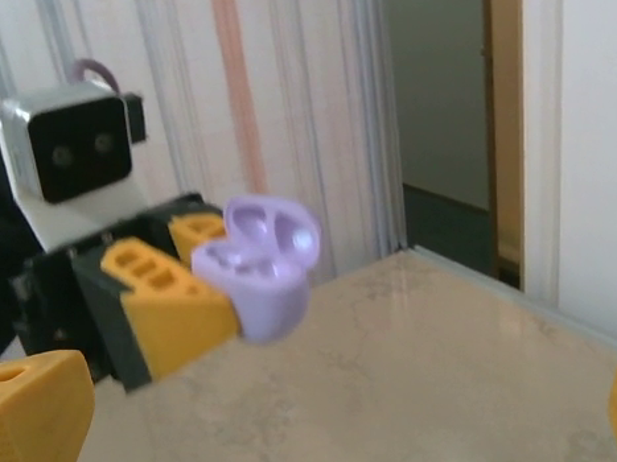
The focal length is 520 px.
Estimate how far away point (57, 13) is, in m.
0.65
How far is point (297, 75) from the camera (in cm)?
83.9
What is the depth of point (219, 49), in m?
0.77
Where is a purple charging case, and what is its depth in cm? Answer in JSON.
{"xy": [267, 252], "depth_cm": 18.8}
